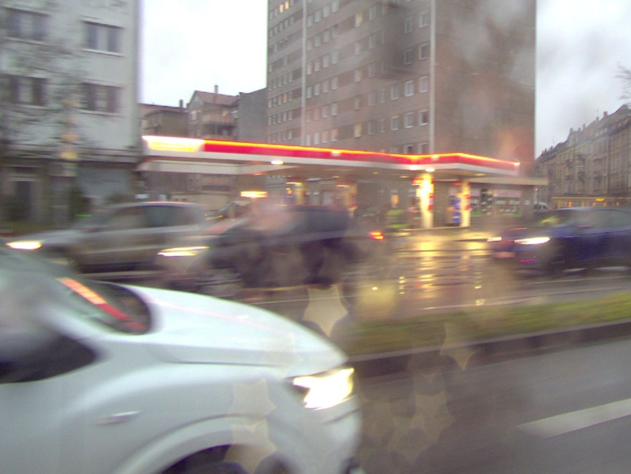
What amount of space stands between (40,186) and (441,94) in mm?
32124

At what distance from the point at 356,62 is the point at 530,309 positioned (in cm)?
356

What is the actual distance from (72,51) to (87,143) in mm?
4043

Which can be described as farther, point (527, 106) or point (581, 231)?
point (527, 106)

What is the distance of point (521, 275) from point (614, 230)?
271 centimetres

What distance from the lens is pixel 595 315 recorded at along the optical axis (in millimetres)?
6557

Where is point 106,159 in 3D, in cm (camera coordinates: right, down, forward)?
(-968, -356, 2765)

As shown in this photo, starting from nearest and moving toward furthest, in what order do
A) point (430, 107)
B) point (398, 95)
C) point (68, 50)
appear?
point (398, 95)
point (68, 50)
point (430, 107)

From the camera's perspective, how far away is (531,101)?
52.1 m

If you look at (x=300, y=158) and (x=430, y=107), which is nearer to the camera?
(x=300, y=158)

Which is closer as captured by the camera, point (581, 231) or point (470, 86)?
point (581, 231)

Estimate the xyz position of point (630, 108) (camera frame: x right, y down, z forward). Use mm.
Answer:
(21279, -8300, 35710)

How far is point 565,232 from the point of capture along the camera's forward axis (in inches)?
489

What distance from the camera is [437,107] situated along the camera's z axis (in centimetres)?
4698

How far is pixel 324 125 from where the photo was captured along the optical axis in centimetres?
6367

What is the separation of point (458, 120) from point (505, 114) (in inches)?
232

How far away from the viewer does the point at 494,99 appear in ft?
164

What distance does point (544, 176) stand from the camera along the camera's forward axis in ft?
174

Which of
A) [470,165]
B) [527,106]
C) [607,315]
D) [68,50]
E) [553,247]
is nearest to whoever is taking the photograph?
[607,315]

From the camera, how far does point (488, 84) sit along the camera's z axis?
4960cm

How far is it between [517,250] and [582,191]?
61.9 meters

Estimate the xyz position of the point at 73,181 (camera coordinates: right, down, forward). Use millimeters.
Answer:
(-10037, -2294, 25019)

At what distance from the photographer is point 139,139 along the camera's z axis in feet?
91.9
